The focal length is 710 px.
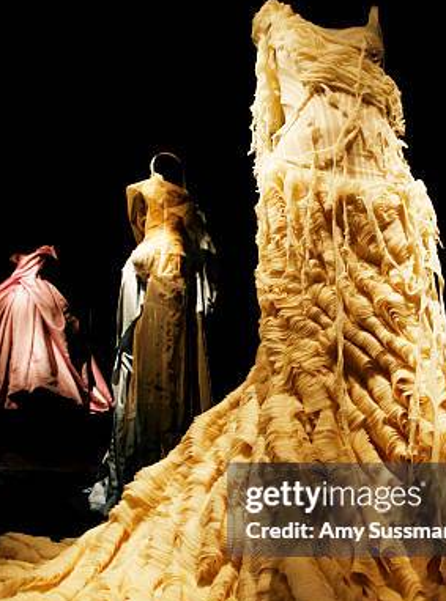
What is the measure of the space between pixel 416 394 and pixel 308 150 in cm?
71

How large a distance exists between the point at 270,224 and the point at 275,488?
2.40 feet

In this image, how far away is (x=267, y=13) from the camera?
2087 mm

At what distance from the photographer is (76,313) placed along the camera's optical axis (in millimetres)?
3042

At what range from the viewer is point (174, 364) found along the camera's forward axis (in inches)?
116

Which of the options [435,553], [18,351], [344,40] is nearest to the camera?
[435,553]

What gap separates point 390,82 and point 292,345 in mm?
817

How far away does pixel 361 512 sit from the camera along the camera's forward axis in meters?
1.41

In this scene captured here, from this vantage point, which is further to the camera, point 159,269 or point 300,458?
point 159,269

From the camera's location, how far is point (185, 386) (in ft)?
9.65

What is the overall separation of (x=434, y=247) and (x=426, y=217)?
3.2 inches

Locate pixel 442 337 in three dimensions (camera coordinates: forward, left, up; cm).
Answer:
(166, -52, -9)

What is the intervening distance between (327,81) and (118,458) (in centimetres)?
172

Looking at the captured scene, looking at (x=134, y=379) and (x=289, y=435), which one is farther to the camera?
(x=134, y=379)

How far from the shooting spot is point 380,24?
215 centimetres

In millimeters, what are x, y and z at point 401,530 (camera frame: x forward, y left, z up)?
(1376, -357, -464)

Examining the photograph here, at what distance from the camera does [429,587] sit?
1324mm

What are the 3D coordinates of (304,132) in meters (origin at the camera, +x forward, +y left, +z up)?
(1.88, -0.22, 0.44)

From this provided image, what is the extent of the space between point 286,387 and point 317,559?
17.7 inches

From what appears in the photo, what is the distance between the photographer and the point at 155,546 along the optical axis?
163 centimetres

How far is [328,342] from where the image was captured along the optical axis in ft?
5.40

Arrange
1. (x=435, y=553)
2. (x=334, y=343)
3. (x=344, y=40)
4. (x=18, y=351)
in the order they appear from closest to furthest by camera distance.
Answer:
(x=435, y=553), (x=334, y=343), (x=344, y=40), (x=18, y=351)

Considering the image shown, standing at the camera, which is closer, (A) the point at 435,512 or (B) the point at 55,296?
(A) the point at 435,512
